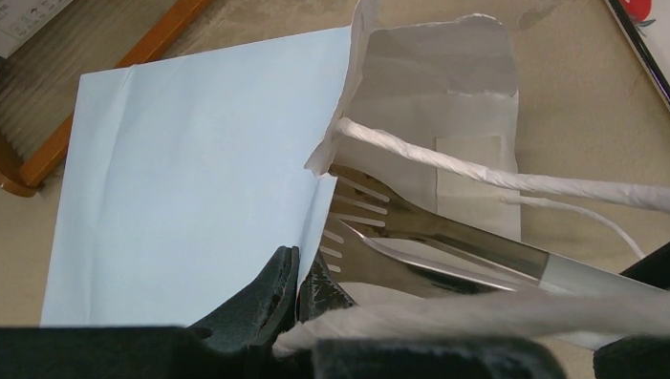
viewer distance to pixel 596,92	33 centimeters
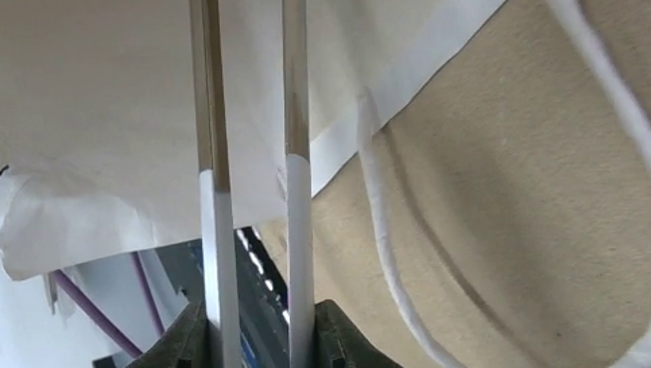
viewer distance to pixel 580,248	14 centimeters
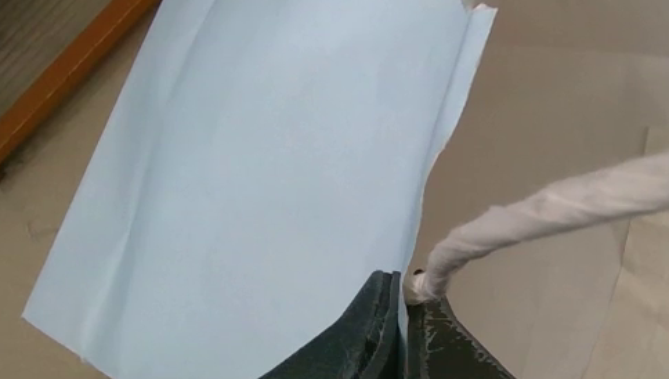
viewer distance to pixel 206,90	25 centimeters
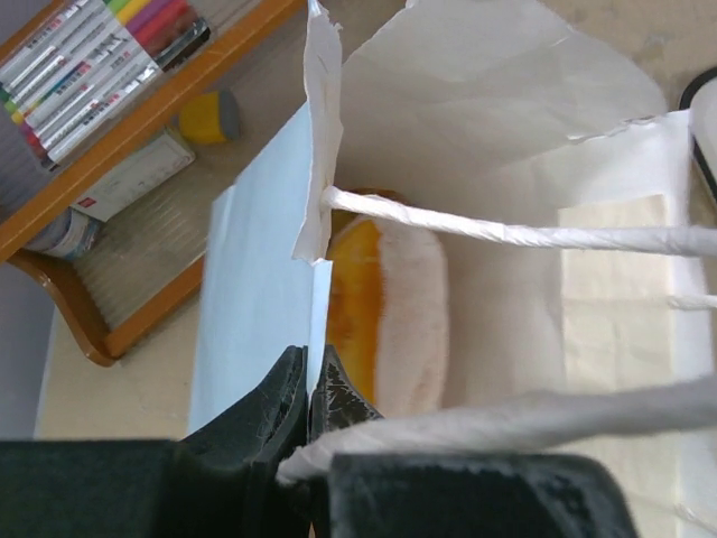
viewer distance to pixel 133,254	46 centimeters
